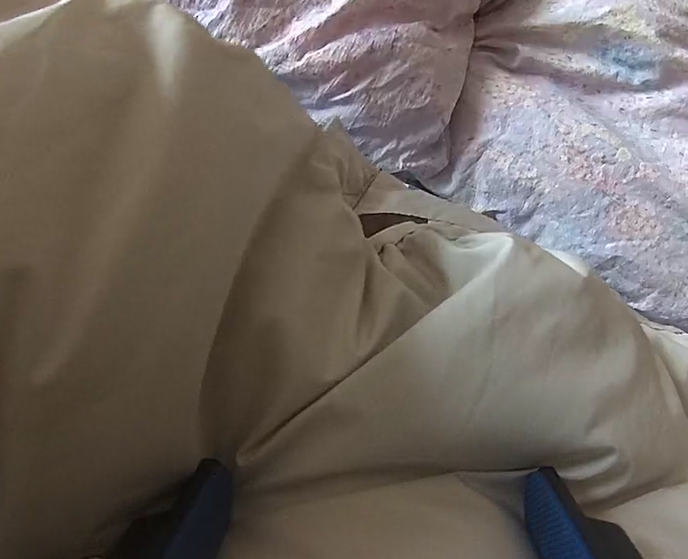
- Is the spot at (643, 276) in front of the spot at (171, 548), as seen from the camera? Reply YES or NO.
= NO
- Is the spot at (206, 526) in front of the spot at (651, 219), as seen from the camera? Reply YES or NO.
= YES
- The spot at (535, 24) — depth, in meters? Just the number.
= 0.37
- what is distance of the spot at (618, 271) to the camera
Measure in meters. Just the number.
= 0.37
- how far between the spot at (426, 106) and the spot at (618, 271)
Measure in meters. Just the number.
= 0.21
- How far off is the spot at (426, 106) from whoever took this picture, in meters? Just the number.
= 0.36
